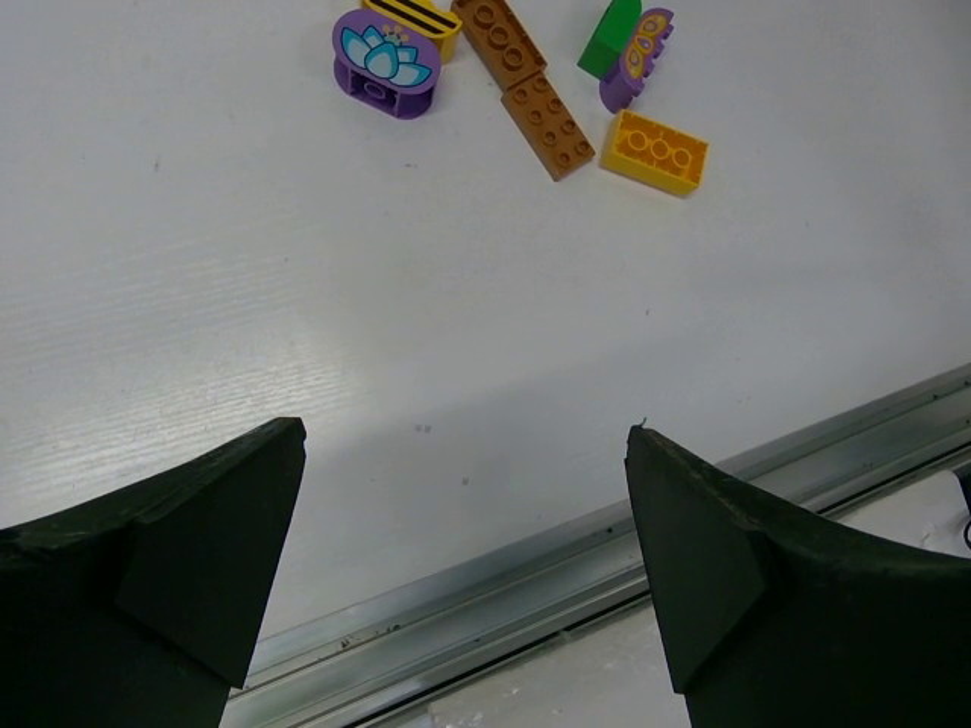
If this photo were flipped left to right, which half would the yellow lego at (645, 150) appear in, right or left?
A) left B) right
A)
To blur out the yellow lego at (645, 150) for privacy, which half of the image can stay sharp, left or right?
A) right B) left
B)
